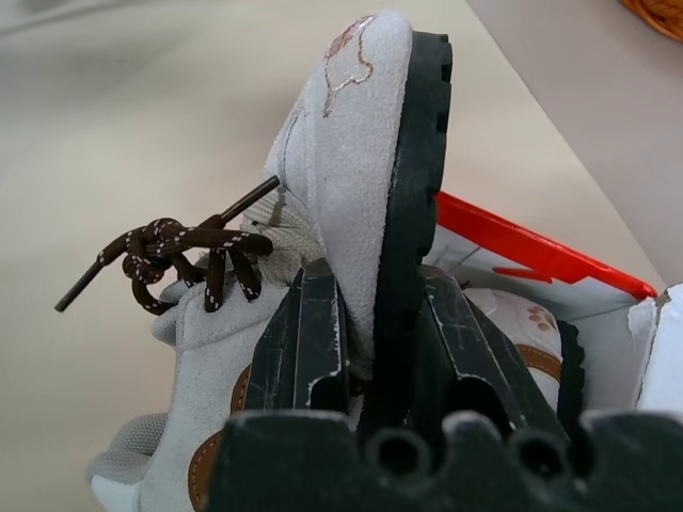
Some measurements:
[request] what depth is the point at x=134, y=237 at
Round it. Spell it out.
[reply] Eleven centimetres
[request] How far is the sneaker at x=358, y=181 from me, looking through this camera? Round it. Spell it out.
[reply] Eight centimetres
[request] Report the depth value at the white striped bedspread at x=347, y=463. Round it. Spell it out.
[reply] White striped bedspread not found
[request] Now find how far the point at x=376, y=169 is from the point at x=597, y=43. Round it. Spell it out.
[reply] Thirty-two centimetres
